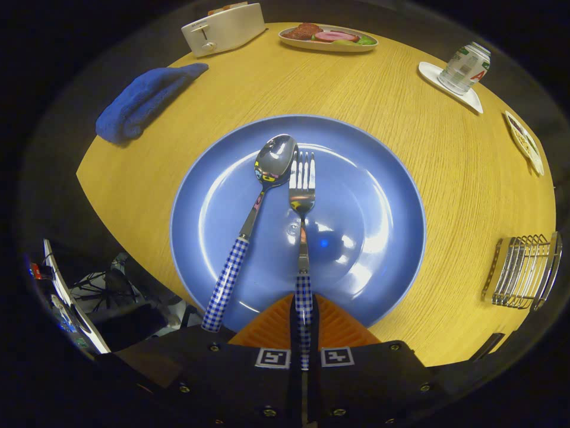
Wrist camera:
Can you tell how far the fork at 301,190 is from the camera, in metres? Digits only. -> 0.159
How far is pixel 215,184 from me, looking through this camera, in metres? Digits only. -> 0.167
How far back from pixel 380,310 is pixel 184,147 along the optical axis, in metres? Digits only. -> 0.080
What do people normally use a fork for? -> Picking up and eating food.
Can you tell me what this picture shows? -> A fisheye view of a wooden table with a blue plate holding a spoon and fork, surrounded by a blue cloth, a can, a wire rack and some other dishes.
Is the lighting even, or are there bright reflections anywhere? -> The scene is well lit, with bright glare reflecting off the shiny plate.
